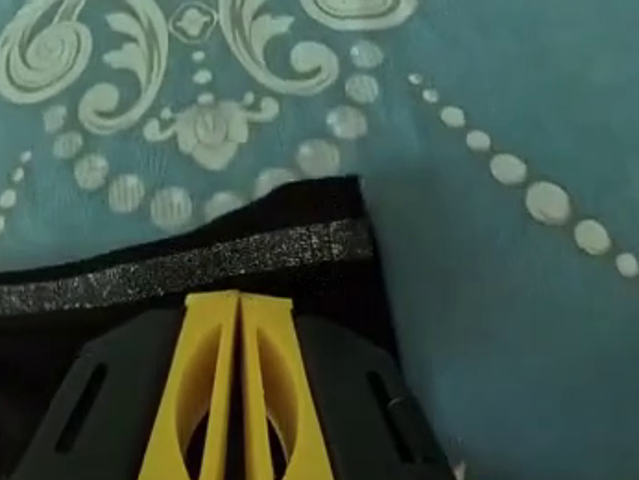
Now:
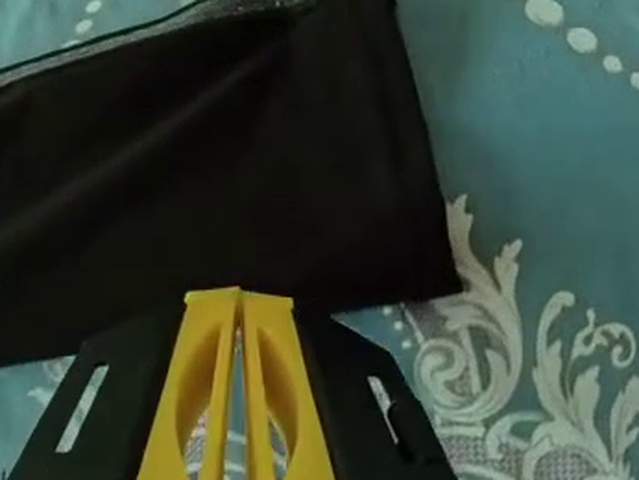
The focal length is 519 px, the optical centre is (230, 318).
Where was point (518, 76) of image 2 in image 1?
[521, 297]
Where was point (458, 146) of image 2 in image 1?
[454, 401]
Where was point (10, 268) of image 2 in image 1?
out of view
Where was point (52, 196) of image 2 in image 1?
out of view
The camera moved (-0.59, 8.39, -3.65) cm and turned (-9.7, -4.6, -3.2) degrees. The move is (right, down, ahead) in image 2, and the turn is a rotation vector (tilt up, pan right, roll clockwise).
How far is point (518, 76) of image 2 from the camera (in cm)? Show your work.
In image 1: (521, 297)
Lens distortion: too large to triangulate
Depth ≈ 21.4 cm
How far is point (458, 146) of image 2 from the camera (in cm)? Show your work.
In image 1: (454, 401)
Lens distortion: too large to triangulate
Depth ≈ 21.8 cm
